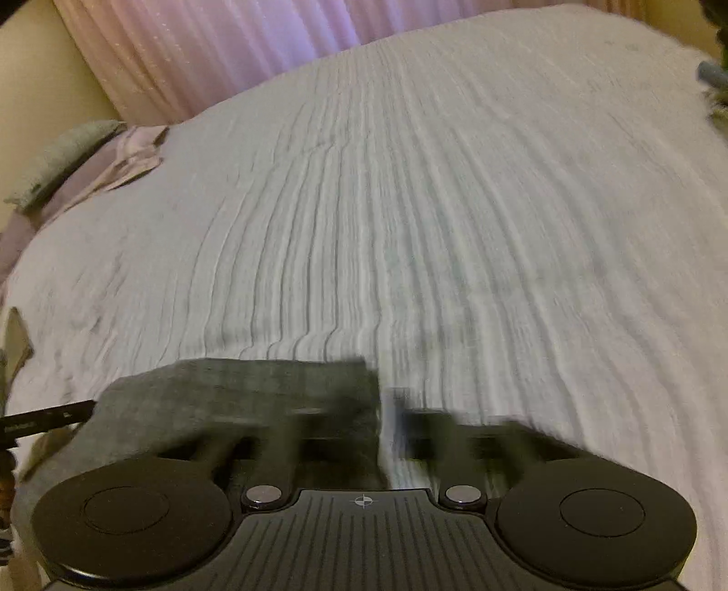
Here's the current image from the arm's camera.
Is the spot at pixel <270, 247> nearer to the camera than the spot at pixel <65, 274>, or the other way round?
Looks like the spot at pixel <270, 247>.
Which one is farther, camera-wise: the spot at pixel <325, 297> or the spot at pixel <167, 119>?
The spot at pixel <167, 119>, by depth.
depth from camera for the spot at pixel <528, 235>
[centimetres]
About 16.7 cm from the camera.
